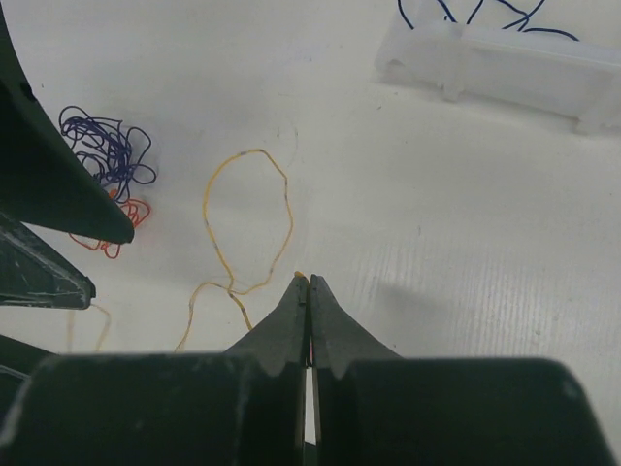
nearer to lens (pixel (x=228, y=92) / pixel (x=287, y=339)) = Pixel (x=287, y=339)
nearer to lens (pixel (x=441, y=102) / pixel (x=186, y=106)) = Pixel (x=441, y=102)
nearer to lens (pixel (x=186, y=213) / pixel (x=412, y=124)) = Pixel (x=412, y=124)
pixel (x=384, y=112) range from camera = 29.5 cm
